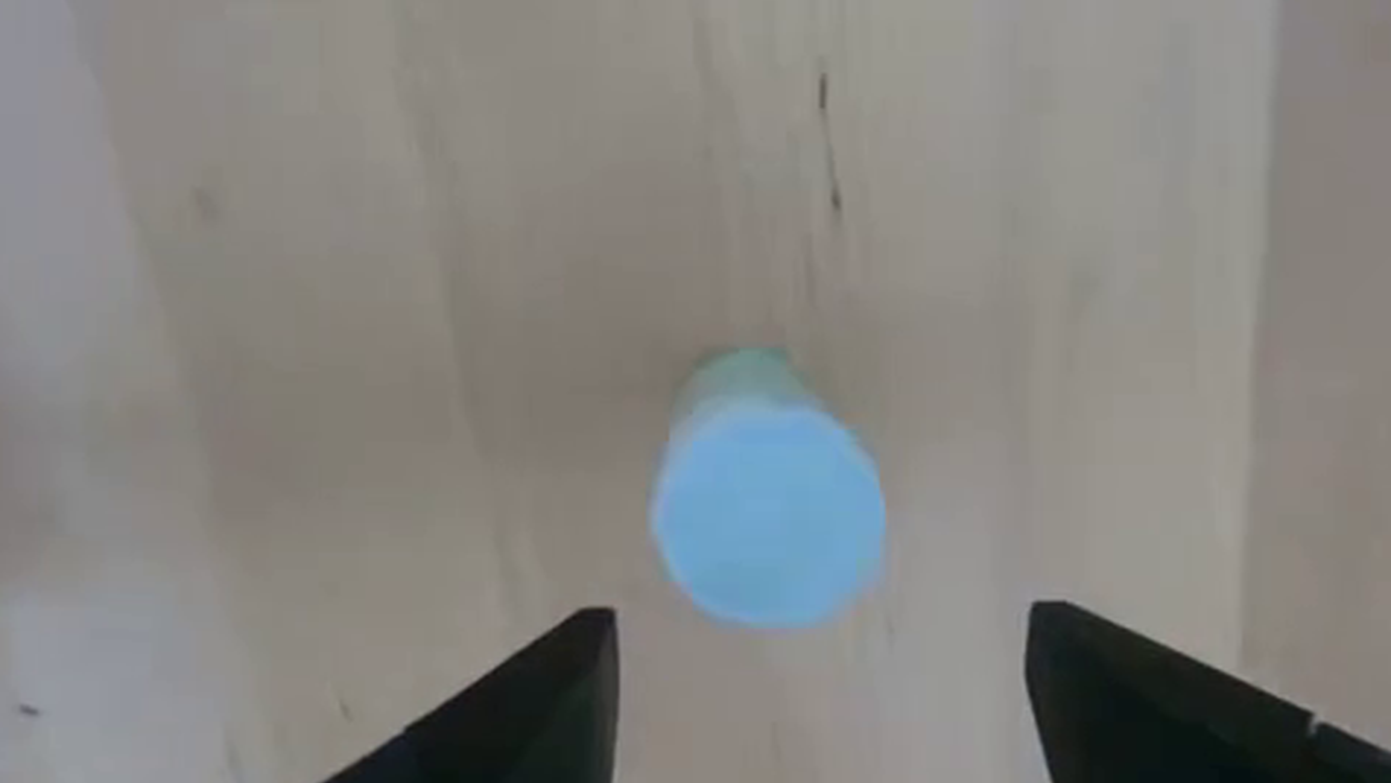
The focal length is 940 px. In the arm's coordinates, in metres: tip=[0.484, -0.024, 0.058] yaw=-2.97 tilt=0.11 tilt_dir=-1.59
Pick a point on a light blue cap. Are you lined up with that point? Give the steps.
Light blue cap: at (770, 518)
Spot straight below the gripper: (796, 507)
Error right in the image ~ -0.007 m
Error up in the image ~ 0.016 m
Image right, in the arm's axes = (cos(yaw), sin(yaw)) = (cos(-2.97), sin(-2.97)) = (-0.985, -0.171)
Image up, in the arm's axes = (-sin(yaw), cos(yaw)) = (0.171, -0.985)
Move = error right * image right + error up * image up = -0.007 * (-0.985, -0.171) + 0.016 * (0.171, -0.985) = (0.010, -0.015) m
Target = tip + move = (0.484, -0.024) + (0.010, -0.015) = (0.494, -0.039) m
Length of the move = sqrt(0.010**2 + (-0.015)**2) = 0.018 m
Lined up (within 0.02 m)? 0.018 < 0.02, so yes
